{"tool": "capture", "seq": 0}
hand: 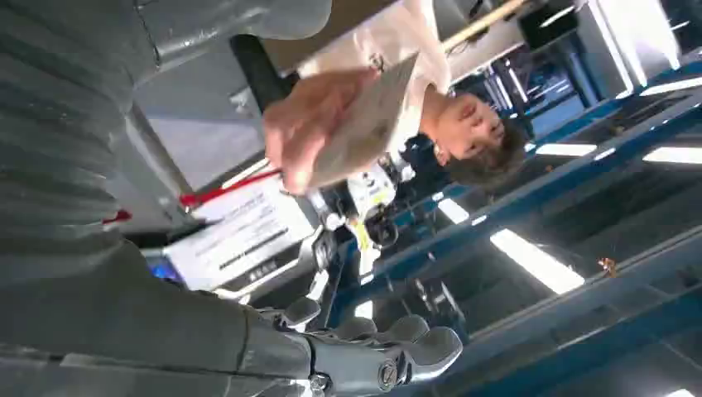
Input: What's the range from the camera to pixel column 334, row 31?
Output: 289 millimeters.
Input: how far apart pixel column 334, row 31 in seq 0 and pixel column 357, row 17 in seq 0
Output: 21 millimeters.
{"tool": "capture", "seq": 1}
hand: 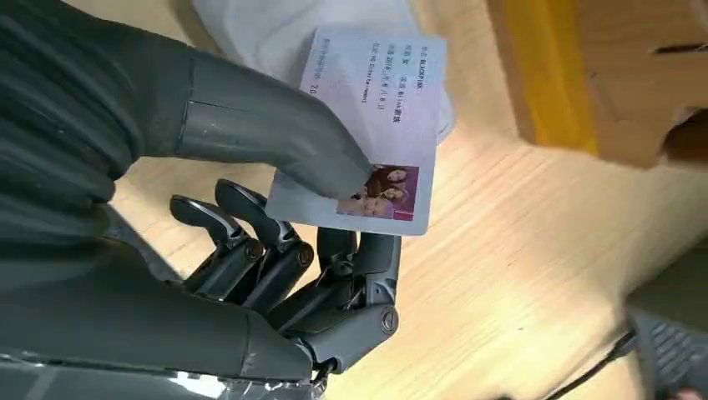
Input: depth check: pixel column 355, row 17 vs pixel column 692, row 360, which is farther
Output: Pixel column 692, row 360.
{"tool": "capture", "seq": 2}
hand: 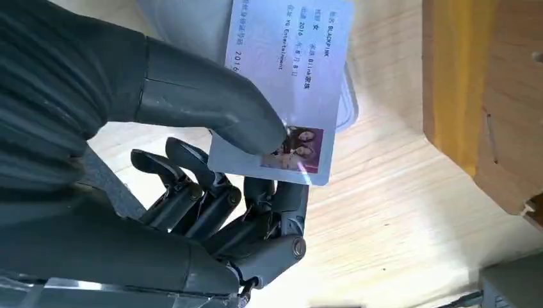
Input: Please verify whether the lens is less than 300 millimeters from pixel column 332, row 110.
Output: Yes.
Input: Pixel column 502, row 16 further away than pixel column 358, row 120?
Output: No.
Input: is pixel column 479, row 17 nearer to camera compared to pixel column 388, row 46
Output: Yes.
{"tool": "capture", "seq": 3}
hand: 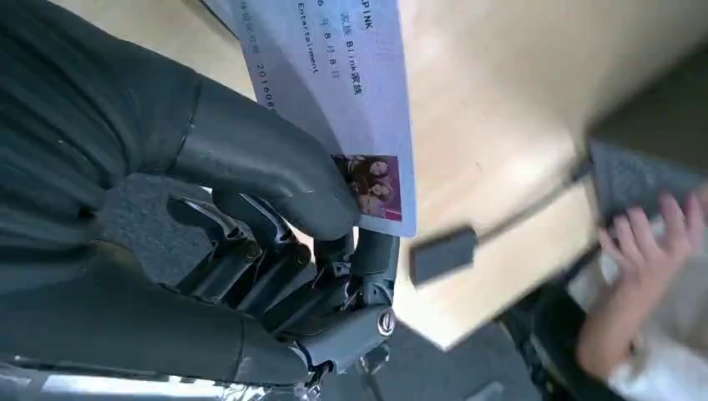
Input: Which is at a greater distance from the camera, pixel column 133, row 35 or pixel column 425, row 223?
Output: Pixel column 425, row 223.
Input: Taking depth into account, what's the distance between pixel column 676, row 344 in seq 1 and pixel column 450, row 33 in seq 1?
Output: 505 millimeters.
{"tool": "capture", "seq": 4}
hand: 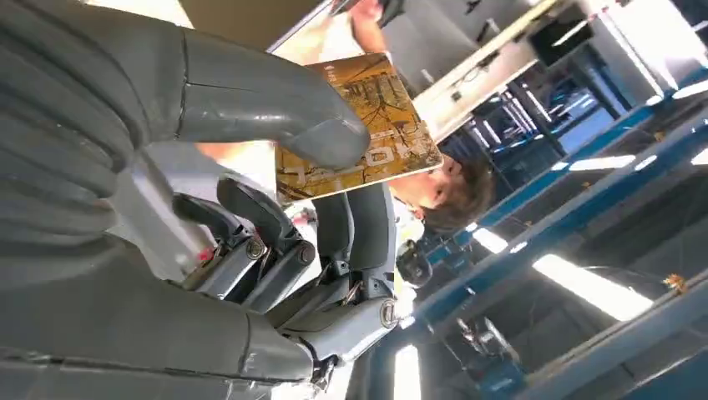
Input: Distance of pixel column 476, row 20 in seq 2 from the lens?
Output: 147 millimeters.
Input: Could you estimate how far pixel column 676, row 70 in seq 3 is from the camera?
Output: 404 millimeters.
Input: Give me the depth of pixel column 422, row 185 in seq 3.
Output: 366 millimeters.
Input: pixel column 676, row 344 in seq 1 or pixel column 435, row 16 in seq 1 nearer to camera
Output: Pixel column 435, row 16 in seq 1.
